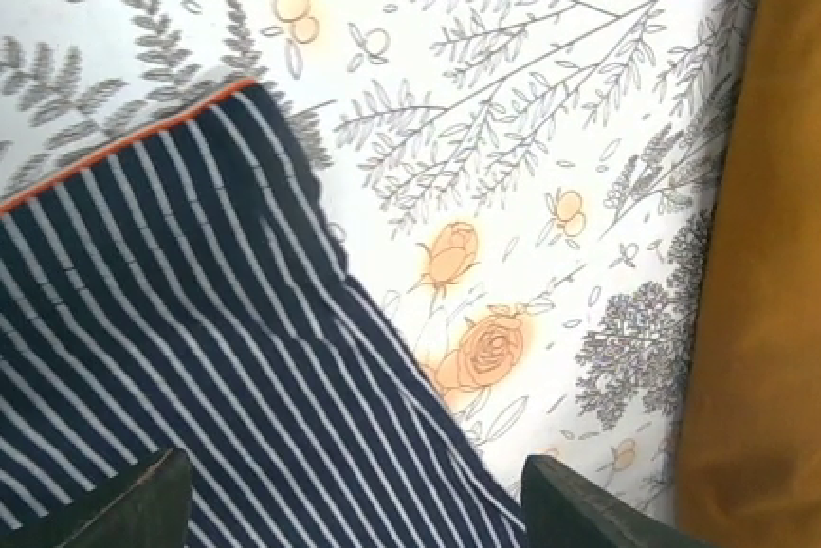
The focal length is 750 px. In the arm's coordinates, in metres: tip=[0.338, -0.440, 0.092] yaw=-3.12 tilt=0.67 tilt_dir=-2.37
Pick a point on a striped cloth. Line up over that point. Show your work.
Striped cloth: at (162, 296)
Where the gripper would land: (234, 354)
Offset right in the image ≈ -0.018 m
Offset up in the image ≈ 0.018 m
Image right, in the arm's axes = (cos(yaw), sin(yaw)) = (cos(-3.12), sin(-3.12)) = (-1.000, -0.022)
Image up, in the arm's axes = (-sin(yaw), cos(yaw)) = (0.022, -1.000)
Move = offset right * image right + offset up * image up = -0.018 * (-1.000, -0.022) + 0.018 * (0.022, -1.000) = (0.018, -0.018) m
Goal = tip + move = (0.338, -0.440) + (0.018, -0.018) = (0.356, -0.458) m
Length of the move = sqrt(0.018^2 + (-0.018)^2) = 0.025 m
Already lined up (within 0.02 m)? 0.025 >= 0.02, so no
